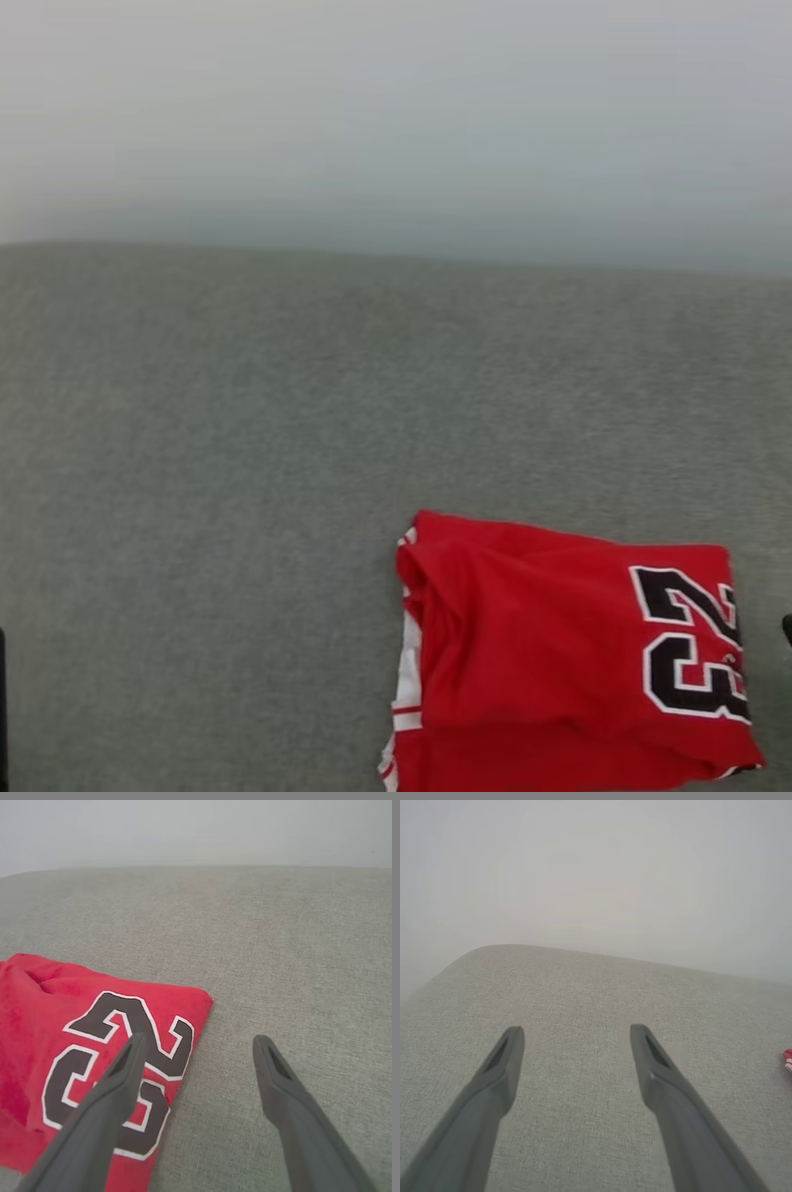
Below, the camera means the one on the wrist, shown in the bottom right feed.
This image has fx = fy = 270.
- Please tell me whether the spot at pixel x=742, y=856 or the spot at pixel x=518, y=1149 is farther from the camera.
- The spot at pixel x=742, y=856 is more distant.
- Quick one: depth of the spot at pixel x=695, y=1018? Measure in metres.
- Depth: 0.352 metres.
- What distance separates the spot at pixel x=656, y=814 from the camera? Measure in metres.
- The camera is 0.510 metres from the spot at pixel x=656, y=814.
